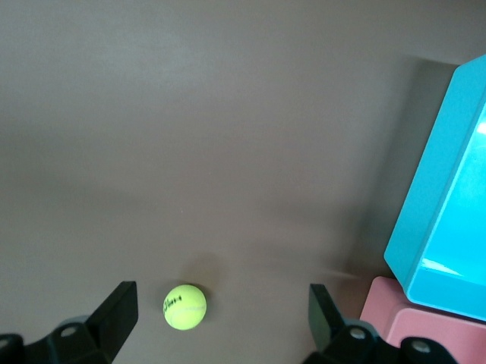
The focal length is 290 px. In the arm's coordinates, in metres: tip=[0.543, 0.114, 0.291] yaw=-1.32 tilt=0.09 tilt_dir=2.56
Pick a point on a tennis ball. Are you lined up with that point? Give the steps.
Tennis ball: pixel (184, 303)
Going straight down, the gripper lands at: (247, 189)
Offset right in the image ≈ -0.091 m
Offset up in the image ≈ -0.159 m
Image right, in the arm's axes = (cos(yaw), sin(yaw)) = (cos(-1.32), sin(-1.32)) = (0.248, -0.969)
Image up, in the arm's axes = (-sin(yaw), cos(yaw)) = (0.969, 0.248)
Move = offset right × image right + offset up × image up = -0.091 × (0.248, -0.969) + (-0.159) × (0.969, 0.248) = (-0.177, 0.049) m
Target = tip + move = (0.543, 0.114) + (-0.177, 0.049) = (0.366, 0.163) m
Length of the move = √((-0.177)² + 0.049²) = 0.184 m
Lined up (within 0.02 m)? 0.184 ≥ 0.02, so no
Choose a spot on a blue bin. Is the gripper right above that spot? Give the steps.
Blue bin: pixel (436, 249)
Going straight down, the gripper lands at: (247, 189)
Offset right in the image ≈ 0.292 m
Offset up in the image ≈ -0.097 m
Image right, in the arm's axes = (cos(yaw), sin(yaw)) = (cos(-1.32), sin(-1.32)) = (0.248, -0.969)
Image up, in the arm's axes = (-sin(yaw), cos(yaw)) = (0.969, 0.248)
Move = offset right × image right + offset up × image up = 0.292 × (0.248, -0.969) + (-0.097) × (0.969, 0.248) = (-0.022, -0.307) m
Target = tip + move = (0.543, 0.114) + (-0.022, -0.307) = (0.521, -0.193) m
Length of the move = √((-0.022)² + (-0.307)²) = 0.308 m
Lined up (within 0.02 m)? 0.308 ≥ 0.02, so no
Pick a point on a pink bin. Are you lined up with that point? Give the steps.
Pink bin: pixel (387, 302)
Going straight down, the gripper lands at: (247, 189)
Offset right in the image ≈ 0.192 m
Offset up in the image ≈ -0.143 m
Image right, in the arm's axes = (cos(yaw), sin(yaw)) = (cos(-1.32), sin(-1.32)) = (0.248, -0.969)
Image up, in the arm's axes = (-sin(yaw), cos(yaw)) = (0.969, 0.248)
Move = offset right × image right + offset up × image up = 0.192 × (0.248, -0.969) + (-0.143) × (0.969, 0.248) = (-0.091, -0.222) m
Target = tip + move = (0.543, 0.114) + (-0.091, -0.222) = (0.452, -0.108) m
Length of the move = √((-0.091)² + (-0.222)²) = 0.240 m
Lined up (within 0.02 m)? 0.240 ≥ 0.02, so no
